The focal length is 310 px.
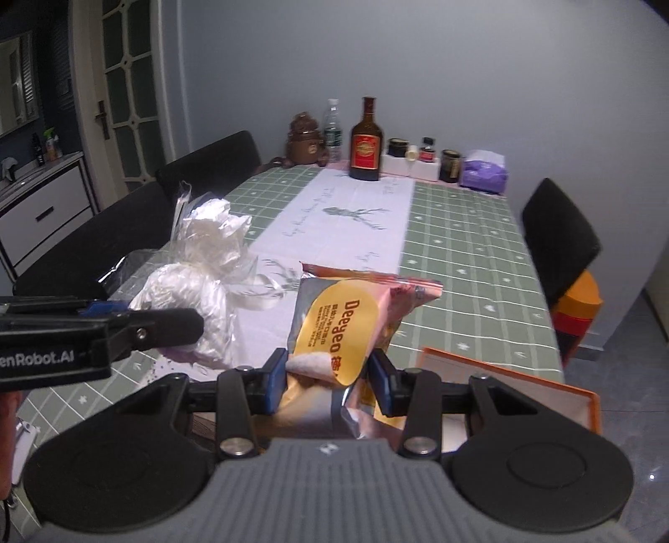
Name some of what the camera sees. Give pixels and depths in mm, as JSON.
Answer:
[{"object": "snack bag", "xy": [347, 322], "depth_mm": 133}, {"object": "brown bottle", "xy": [367, 140], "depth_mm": 832}, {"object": "purple tissue pack", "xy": [485, 169], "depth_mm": 859}]

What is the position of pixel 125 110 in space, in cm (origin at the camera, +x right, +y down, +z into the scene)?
(-114.6, -95.1, 126.7)

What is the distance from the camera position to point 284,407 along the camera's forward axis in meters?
0.111

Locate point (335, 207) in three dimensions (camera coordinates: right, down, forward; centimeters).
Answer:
(1.0, -18.1, 76.5)

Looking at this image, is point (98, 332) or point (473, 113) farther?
point (473, 113)

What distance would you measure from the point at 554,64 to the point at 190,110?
4.544ft

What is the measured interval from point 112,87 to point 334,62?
1.347 meters

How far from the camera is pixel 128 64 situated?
1.079 metres

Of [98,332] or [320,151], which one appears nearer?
[98,332]

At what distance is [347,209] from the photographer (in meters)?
0.760

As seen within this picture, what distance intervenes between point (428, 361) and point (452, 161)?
0.812m

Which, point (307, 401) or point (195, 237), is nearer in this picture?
point (307, 401)

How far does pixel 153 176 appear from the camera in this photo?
4.870ft

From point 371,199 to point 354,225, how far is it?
152 millimetres

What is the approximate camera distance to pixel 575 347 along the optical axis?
2.848 ft

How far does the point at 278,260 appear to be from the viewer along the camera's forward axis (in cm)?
59.5

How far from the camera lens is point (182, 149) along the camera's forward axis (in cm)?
121.9

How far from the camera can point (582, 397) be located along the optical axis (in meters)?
0.239
